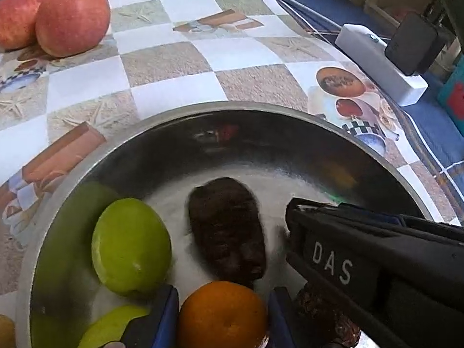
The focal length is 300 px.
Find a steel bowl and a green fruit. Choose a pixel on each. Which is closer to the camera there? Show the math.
Steel bowl: pixel (283, 153), depth ≈ 18.4 cm
Green fruit: pixel (130, 240), depth ≈ 12.7 cm
Compare the depths: 12.7 < 18.4
Answer: green fruit
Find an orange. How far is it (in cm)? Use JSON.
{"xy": [224, 318], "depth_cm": 10.7}
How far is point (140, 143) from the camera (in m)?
0.156
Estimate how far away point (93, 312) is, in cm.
13.9
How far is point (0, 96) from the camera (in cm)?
19.4
